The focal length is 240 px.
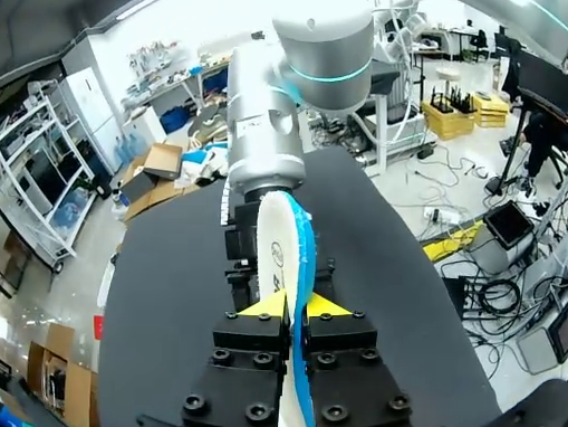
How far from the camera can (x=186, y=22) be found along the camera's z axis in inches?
114.26

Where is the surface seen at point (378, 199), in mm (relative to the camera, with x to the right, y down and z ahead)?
(187, -27, 441)

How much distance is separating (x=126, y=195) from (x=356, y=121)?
5.672 feet

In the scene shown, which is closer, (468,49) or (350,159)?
(350,159)

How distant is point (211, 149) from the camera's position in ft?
3.647

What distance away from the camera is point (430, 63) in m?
3.395

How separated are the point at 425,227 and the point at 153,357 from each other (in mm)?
1391

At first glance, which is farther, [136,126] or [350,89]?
[136,126]

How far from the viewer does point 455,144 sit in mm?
1604

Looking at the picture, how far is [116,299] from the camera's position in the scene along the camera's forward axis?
43.5 centimetres

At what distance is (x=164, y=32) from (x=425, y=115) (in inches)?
172.54

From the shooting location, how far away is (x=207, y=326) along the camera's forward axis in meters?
0.350

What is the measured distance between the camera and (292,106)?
0.284 metres

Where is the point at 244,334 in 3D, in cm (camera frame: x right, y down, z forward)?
(-1.4, 4.3, 7.5)

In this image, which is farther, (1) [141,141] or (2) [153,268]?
(1) [141,141]

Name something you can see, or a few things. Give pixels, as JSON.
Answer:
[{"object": "insole", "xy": [276, 242]}]

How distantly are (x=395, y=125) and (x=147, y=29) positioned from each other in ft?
14.725

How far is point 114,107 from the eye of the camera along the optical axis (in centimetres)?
304.1
